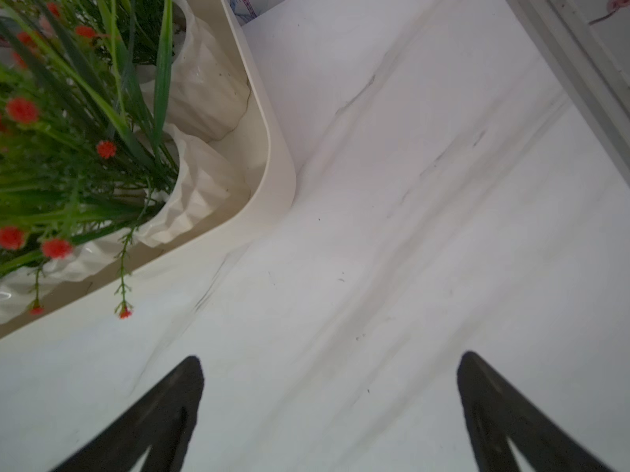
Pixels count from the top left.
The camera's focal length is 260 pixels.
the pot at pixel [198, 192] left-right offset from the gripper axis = 98 mm to the left
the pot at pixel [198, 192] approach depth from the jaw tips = 126 mm
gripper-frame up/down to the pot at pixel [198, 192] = 20 mm up
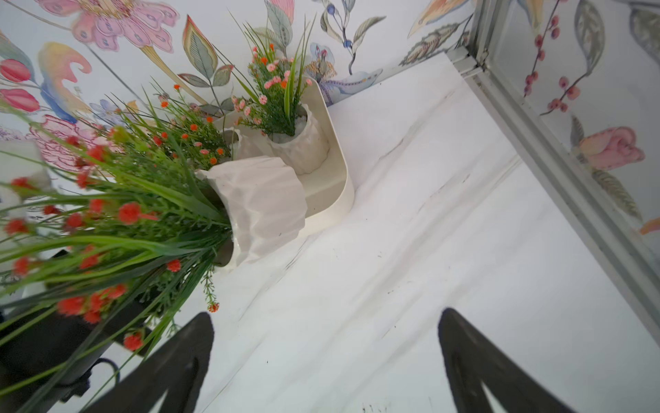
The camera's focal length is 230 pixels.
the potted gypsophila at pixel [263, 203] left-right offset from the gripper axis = 50 mm to the left
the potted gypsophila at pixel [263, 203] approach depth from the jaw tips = 107 mm
